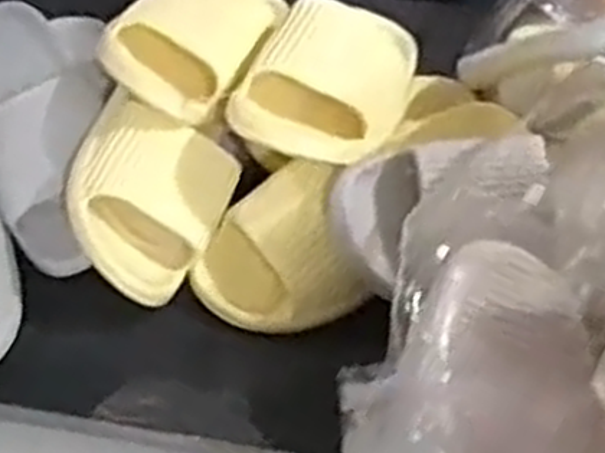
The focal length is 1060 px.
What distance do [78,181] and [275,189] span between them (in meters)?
0.137

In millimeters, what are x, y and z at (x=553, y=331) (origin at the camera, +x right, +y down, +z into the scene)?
(118, 52, 549)

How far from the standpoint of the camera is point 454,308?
0.525 metres

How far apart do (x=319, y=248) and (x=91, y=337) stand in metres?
0.167

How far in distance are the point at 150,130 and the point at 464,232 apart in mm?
266

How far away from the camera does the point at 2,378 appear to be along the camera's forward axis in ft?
2.279

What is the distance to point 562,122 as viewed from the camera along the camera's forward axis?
699mm

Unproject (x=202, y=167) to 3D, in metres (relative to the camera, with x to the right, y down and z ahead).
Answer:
(-0.072, -0.042, 0.756)

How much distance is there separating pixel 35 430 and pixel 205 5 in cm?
36.5

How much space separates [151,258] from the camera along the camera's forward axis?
728 millimetres

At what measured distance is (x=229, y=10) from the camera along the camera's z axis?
804 millimetres

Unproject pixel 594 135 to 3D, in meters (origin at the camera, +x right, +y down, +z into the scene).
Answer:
(0.170, -0.053, 0.700)

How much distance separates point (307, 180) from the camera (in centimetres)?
73.9

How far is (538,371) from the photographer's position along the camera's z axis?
53.6 cm

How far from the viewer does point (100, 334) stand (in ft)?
2.380

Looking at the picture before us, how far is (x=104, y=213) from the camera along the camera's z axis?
0.720 metres
